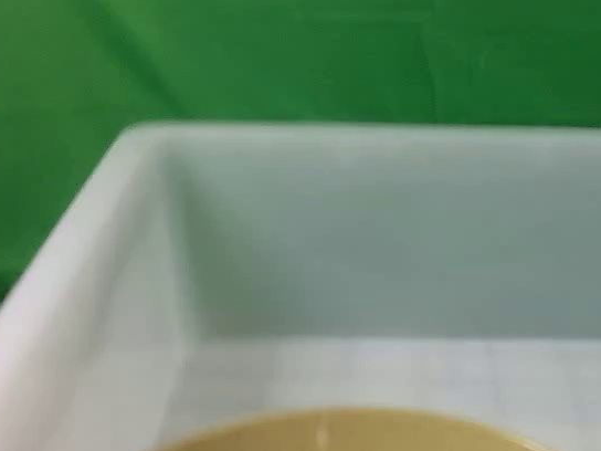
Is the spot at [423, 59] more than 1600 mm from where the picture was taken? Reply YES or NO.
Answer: NO
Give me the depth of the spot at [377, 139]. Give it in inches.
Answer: It's about 25.3 in away.
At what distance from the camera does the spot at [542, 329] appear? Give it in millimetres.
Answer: The camera is 679 mm from the spot at [542, 329].
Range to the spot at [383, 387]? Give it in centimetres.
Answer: 62.7 cm from the camera.
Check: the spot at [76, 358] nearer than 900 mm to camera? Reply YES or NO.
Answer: YES
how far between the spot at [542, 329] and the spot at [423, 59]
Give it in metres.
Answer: Somewhere around 0.204 m.
